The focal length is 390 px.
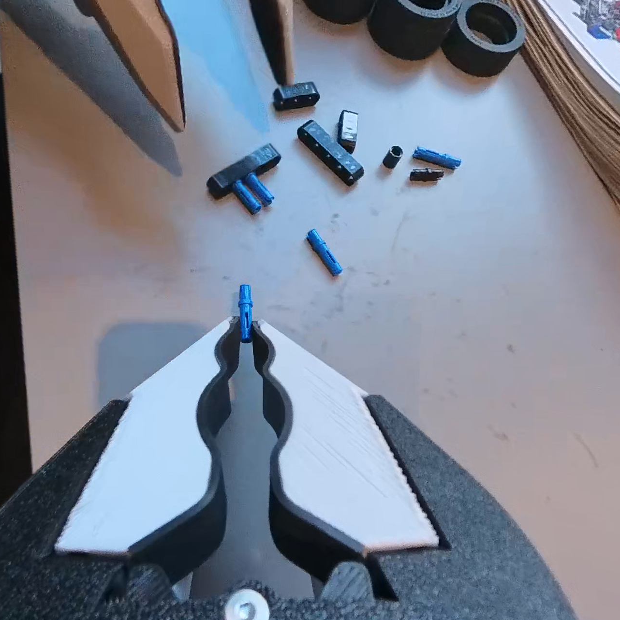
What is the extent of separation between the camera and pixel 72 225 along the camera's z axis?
16.4 centimetres

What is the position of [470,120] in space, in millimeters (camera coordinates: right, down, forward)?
(84, -100, 251)

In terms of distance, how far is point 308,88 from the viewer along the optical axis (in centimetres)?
21.9

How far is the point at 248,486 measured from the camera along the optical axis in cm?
14.2

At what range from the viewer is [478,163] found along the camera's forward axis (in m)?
0.24

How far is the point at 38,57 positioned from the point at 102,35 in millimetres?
34

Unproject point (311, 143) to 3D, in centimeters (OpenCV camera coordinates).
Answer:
(-0.3, -8.0, 21.1)

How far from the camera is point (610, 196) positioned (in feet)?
0.84

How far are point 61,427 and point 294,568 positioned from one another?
104mm

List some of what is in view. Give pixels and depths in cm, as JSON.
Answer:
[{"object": "blue pin", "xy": [244, 309], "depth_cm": 15.0}, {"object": "black bush", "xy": [393, 156], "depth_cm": 21.6}, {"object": "open instruction booklet", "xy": [614, 25], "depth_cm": 28.7}, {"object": "black pin", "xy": [426, 174], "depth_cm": 22.1}]

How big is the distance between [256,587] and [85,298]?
0.13 m

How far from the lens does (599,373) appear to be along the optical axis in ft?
0.68

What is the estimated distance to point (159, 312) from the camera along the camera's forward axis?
0.16 metres

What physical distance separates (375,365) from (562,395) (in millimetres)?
90

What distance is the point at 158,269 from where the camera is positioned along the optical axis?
16.7cm
